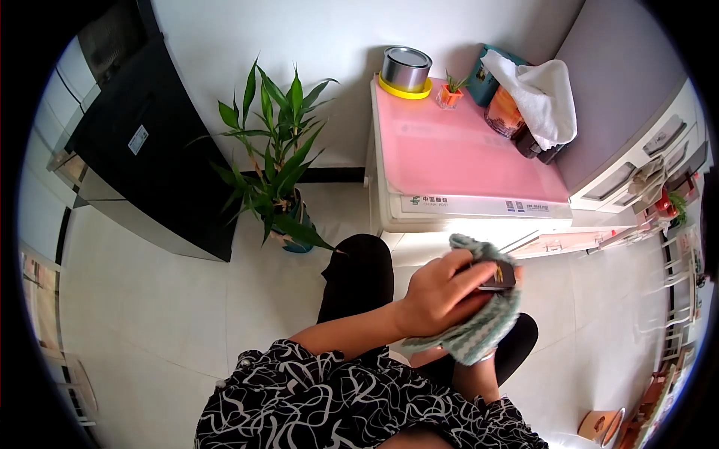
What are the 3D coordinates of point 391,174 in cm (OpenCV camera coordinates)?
(3.3, -7.8, 34.3)

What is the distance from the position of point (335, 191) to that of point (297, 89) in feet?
2.873

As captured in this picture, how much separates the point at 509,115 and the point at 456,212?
0.259 meters

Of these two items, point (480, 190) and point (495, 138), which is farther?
point (495, 138)

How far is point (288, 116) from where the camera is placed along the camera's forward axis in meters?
0.411

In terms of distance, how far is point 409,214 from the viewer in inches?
12.68

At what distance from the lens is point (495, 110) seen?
0.393 meters

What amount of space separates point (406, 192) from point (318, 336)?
0.789ft

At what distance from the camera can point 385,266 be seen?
434 mm

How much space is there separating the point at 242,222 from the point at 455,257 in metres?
0.813

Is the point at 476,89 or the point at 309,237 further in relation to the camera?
the point at 476,89

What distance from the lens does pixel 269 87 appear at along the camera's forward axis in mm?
356

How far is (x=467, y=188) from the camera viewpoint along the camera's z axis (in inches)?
13.78

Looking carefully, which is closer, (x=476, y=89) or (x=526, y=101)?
(x=526, y=101)

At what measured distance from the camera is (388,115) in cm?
39.5

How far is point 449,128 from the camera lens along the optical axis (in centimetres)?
40.0

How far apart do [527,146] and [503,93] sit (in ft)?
0.404

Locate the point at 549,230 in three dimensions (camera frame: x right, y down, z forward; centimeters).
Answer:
(45.2, 1.2, 45.1)

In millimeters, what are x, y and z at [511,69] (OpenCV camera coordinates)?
(287, -317, 319)

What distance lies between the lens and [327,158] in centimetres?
79.9

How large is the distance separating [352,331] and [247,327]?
643 mm
